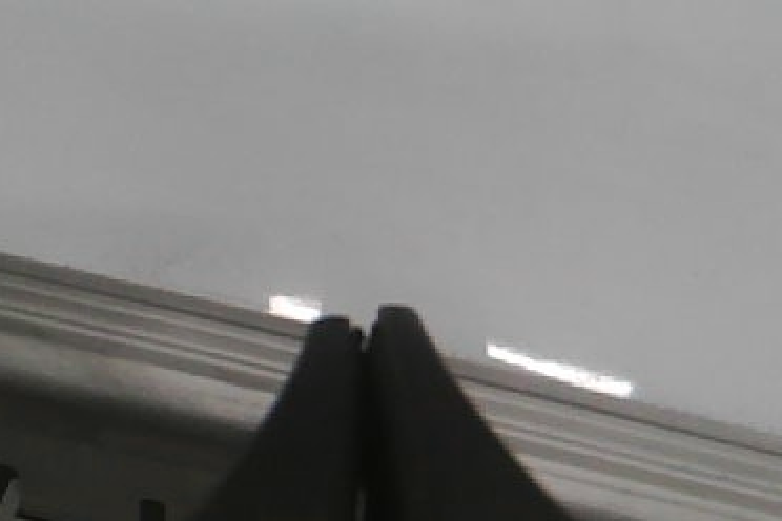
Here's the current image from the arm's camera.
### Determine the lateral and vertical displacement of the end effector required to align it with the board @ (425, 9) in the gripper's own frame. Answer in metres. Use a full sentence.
The in-plane displacement from the gripper axis to the board @ (425, 9) amounts to 0.010 m to the right and 0.024 m up.

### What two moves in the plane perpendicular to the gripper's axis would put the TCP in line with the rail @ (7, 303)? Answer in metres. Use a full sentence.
In the gripper's frame, pointing the fingers straight at the rail @ (7, 303) calls for a shift of 0.062 m to the left and 0.023 m down.

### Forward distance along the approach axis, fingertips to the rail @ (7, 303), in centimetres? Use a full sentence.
The fingertips would draw even with the rail @ (7, 303) after a forward move of 5.8 cm.

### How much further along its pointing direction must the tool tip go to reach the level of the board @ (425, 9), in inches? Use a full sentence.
The axial distance from the jaws to the board @ (425, 9) is 3.2 in.

